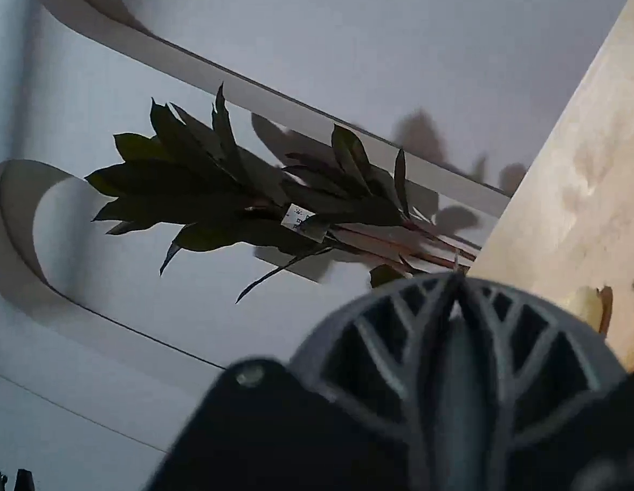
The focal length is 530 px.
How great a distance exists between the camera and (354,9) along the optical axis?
1533 mm

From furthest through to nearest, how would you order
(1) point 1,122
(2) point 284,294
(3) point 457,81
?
1. (2) point 284,294
2. (1) point 1,122
3. (3) point 457,81

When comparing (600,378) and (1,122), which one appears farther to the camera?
(1,122)

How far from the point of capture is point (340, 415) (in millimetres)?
78

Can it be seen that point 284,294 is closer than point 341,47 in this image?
No

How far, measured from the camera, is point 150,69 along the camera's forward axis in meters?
1.600

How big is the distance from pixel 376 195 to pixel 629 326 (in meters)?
1.340

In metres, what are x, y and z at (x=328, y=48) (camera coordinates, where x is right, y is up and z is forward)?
(0.012, 0.610, 1.624)

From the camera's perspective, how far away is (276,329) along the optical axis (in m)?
2.305

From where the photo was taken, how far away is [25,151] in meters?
1.886

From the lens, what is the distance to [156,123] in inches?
54.89

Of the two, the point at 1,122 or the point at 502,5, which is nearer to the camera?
the point at 502,5

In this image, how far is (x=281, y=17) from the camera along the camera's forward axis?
1.607m

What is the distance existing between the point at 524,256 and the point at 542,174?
84 millimetres

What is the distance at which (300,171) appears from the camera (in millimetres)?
1613

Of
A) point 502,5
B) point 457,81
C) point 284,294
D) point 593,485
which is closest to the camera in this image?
point 593,485

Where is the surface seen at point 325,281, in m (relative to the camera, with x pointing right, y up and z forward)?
(0.025, -0.127, 1.876)

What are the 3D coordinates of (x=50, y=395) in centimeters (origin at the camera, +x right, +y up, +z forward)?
(-121.1, -69.0, 261.0)

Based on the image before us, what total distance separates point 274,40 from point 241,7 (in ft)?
0.466

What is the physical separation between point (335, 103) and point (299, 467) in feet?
5.646

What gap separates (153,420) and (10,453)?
2.040 feet

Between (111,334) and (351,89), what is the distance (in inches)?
60.39

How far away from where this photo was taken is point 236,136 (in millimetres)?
1649
